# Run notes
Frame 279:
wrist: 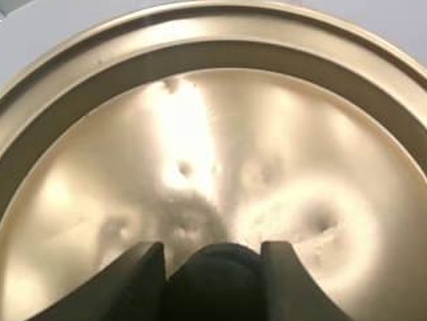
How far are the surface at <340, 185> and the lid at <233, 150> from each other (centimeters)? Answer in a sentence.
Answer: The actual distance between the surface at <340, 185> and the lid at <233, 150> is close to 3.3 centimetres.
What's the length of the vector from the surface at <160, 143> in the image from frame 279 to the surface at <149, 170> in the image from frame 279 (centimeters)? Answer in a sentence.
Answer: The distance separating the surface at <160, 143> in the image from frame 279 and the surface at <149, 170> in the image from frame 279 is roughly 0.8 centimetres.
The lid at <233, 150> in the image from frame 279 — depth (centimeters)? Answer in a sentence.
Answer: The camera is separated from the lid at <233, 150> in the image from frame 279 by 15.2 centimetres.
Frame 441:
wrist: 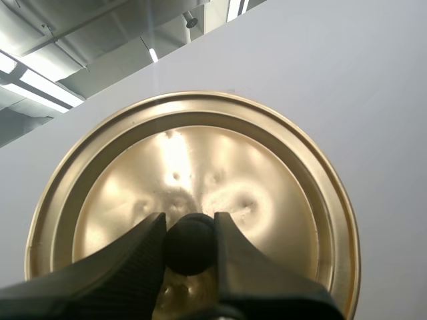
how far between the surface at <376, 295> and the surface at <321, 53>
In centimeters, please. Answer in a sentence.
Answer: The distance separating the surface at <376, 295> and the surface at <321, 53> is roughly 30.9 centimetres.
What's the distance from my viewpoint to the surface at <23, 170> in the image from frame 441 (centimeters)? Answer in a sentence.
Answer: The camera sees the surface at <23, 170> in the image from frame 441 at a depth of 29.4 centimetres.
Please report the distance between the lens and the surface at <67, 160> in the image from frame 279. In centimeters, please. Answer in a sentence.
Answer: The surface at <67, 160> in the image from frame 279 sits 15.8 centimetres from the camera.
